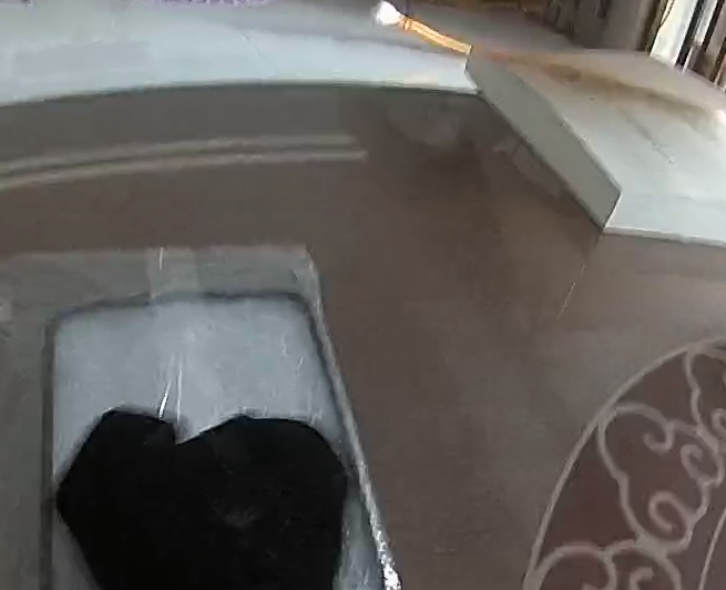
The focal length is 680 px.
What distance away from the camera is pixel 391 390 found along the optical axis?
0.653 ft

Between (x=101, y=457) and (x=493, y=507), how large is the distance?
0.344 ft

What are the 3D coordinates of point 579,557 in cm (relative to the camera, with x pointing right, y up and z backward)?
(6.2, -6.6, -17.1)

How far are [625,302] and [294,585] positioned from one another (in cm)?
20.0

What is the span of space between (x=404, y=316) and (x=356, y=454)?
0.198ft

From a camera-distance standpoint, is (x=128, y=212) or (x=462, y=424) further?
(x=128, y=212)

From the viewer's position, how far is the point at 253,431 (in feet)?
0.43

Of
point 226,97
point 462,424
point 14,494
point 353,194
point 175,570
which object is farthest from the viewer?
point 226,97

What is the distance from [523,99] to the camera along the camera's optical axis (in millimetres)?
363

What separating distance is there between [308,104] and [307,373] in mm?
181

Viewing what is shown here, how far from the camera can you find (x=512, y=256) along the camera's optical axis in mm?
268

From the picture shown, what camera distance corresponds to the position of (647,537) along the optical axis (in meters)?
0.18

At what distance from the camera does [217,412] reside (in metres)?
0.18

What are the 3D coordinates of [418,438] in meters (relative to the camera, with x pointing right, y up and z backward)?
(0.016, -0.039, -0.188)

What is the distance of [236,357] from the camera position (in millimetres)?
195

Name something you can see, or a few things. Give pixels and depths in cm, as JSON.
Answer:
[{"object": "long grey tray", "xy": [16, 425], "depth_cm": 16.2}, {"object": "white box", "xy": [685, 158], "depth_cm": 34.1}]

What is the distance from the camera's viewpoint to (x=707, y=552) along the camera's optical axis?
18.3cm

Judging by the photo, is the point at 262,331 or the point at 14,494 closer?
the point at 14,494
